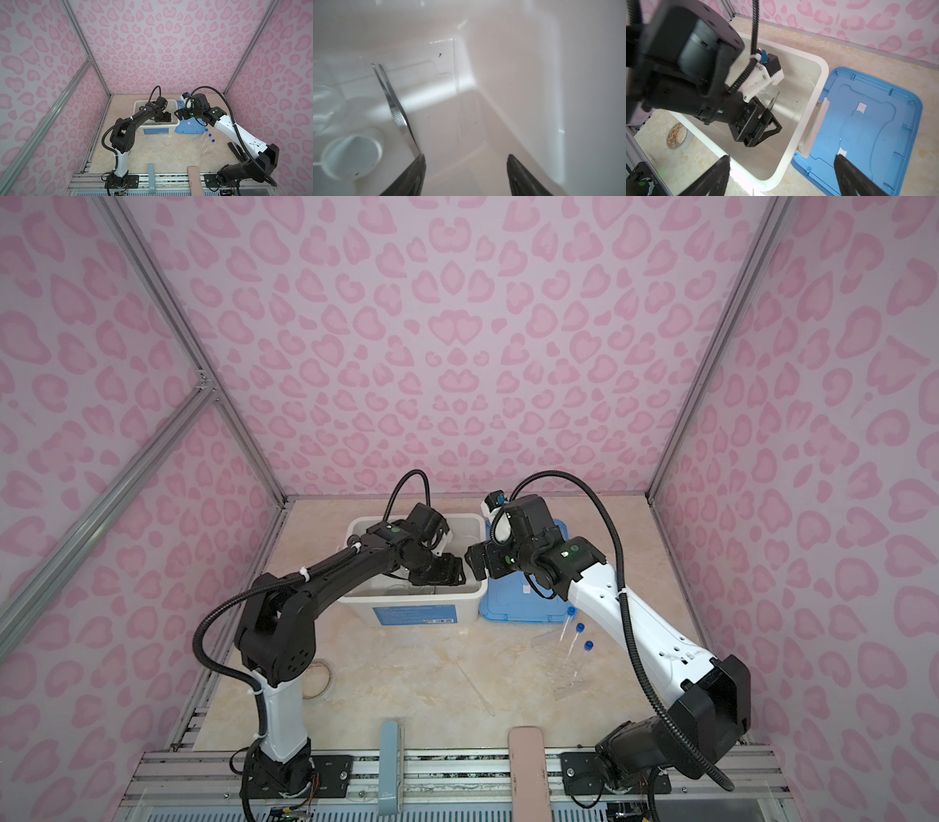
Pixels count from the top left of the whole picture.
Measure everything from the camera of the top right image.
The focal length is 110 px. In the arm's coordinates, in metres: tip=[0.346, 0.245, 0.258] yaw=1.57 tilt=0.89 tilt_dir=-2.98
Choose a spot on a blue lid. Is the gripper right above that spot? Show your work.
Blue lid: at (863, 126)
Where the gripper would land: (790, 155)
Offset right in the image ≈ 0.187 m
Offset up in the image ≈ 0.058 m
Image right, in the arm's axes = (cos(yaw), sin(yaw)) = (cos(1.57), sin(1.57)) = (0.001, 1.000)
Image up, in the arm's axes = (-sin(yaw), cos(yaw)) = (-1.000, 0.001)
Move = offset right * image right + offset up * image up = 0.187 * (0.001, 1.000) + 0.058 * (-1.000, 0.001) = (-0.058, 0.187) m
Goal = tip + move = (0.346, 0.245) + (-0.058, 0.187) = (0.288, 0.432) m
Length of the move = sqrt((-0.058)^2 + 0.187^2) = 0.196 m
Lined up (within 0.02 m)? 0.196 >= 0.02, so no
